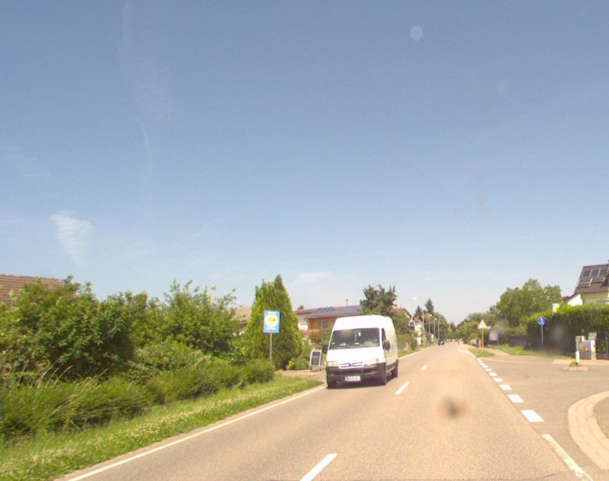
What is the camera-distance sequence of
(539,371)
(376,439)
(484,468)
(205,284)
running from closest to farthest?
(484,468) < (376,439) < (205,284) < (539,371)

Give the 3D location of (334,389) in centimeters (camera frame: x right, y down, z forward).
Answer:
(97, 469, 1759)

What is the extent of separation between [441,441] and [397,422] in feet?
6.96

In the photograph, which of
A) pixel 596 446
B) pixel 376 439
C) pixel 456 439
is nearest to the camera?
pixel 596 446

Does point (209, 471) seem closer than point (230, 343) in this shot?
Yes

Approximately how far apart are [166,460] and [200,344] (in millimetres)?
11785

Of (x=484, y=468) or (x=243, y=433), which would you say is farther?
(x=243, y=433)

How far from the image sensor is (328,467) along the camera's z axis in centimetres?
636

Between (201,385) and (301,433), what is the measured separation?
739 cm

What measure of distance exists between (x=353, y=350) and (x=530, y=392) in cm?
681

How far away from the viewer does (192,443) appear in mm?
9087

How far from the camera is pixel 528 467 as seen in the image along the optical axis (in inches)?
221

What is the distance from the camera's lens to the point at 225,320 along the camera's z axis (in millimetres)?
20122

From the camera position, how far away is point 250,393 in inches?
619

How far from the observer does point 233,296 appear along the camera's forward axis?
20092mm

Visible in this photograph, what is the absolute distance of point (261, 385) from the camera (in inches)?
759

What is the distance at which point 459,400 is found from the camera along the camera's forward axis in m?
12.3

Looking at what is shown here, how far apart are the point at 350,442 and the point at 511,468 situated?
8.81ft

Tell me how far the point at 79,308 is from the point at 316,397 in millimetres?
6159

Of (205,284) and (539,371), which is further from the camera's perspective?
(539,371)

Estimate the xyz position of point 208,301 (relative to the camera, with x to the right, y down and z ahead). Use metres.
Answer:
(-3.02, 2.10, 19.75)

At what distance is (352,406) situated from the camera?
12.4 m

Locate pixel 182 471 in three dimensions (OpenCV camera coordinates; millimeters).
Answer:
(-1437, 2758, 6887)
